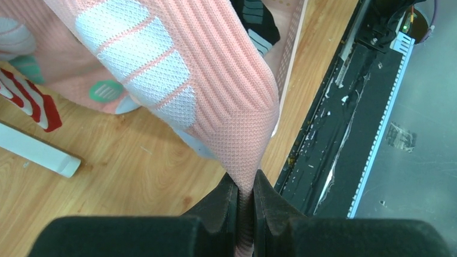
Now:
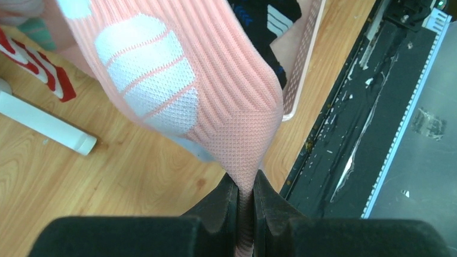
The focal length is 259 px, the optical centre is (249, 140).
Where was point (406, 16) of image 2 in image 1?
[375, 39]
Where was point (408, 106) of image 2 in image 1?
[381, 121]
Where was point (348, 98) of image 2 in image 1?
[326, 114]
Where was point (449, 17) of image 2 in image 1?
[413, 40]
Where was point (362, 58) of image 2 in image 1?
[338, 77]
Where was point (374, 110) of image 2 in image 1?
[351, 125]
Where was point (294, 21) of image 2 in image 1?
[273, 43]
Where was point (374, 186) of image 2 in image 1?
[354, 197]
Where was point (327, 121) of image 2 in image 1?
[307, 137]
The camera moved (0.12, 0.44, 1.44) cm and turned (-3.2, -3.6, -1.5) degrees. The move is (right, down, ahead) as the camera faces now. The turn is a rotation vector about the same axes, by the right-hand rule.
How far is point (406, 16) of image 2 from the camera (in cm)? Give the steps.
In image 1: (375, 39)
Lens distortion: small
Without the rotation = (375, 39) rotated by (3.2, 3.6, 1.5) degrees = (402, 22)
Shift in y = 22 - 16 = 6 px, too small to triangulate
Estimated depth: about 46.3 cm
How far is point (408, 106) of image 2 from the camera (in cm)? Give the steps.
In image 1: (381, 121)
Lens distortion: small
Without the rotation = (381, 121) rotated by (3.2, 3.6, 1.5) degrees = (404, 109)
Shift in x = 404 - 408 = -4 px, too small to triangulate
Estimated depth: about 44.6 cm
